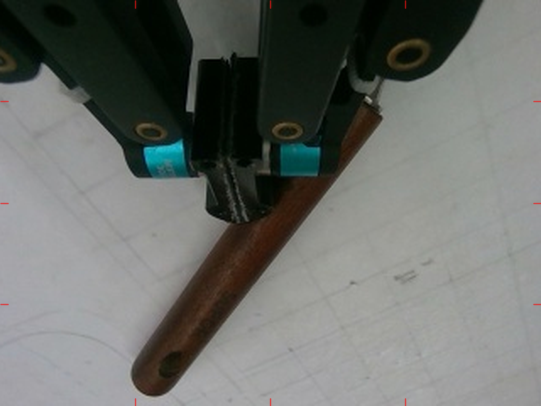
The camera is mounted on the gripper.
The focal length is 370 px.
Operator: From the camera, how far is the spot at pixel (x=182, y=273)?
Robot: Roughly 13.0 cm from the viewpoint.
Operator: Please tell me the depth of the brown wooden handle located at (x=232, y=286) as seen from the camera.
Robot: It's about 9.8 cm away.
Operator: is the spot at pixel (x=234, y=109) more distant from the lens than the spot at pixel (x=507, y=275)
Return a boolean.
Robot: false
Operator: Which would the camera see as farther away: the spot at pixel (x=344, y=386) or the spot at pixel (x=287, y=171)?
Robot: I think the spot at pixel (x=344, y=386).
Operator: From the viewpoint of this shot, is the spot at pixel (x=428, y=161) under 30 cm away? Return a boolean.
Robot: true
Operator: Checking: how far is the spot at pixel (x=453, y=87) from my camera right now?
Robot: Roughly 10.6 cm from the viewpoint.
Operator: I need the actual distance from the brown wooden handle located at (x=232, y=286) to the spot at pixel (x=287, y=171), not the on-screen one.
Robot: Around 3.7 cm.
